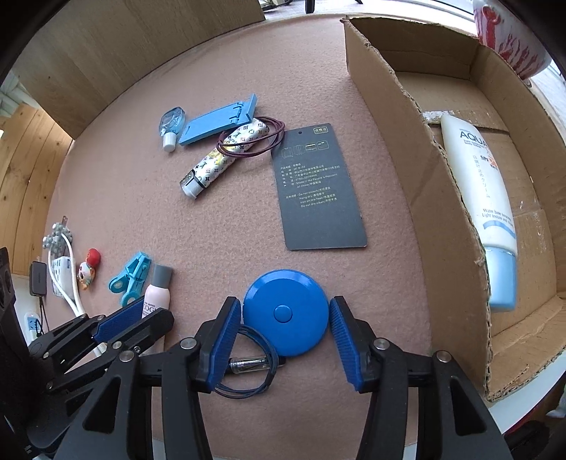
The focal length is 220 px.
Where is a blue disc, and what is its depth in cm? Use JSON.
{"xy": [286, 304], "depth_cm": 11.4}
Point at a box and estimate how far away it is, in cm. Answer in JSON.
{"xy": [402, 98], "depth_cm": 7.6}
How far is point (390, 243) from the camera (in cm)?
12.1
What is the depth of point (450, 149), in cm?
10.2
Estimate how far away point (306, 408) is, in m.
0.111
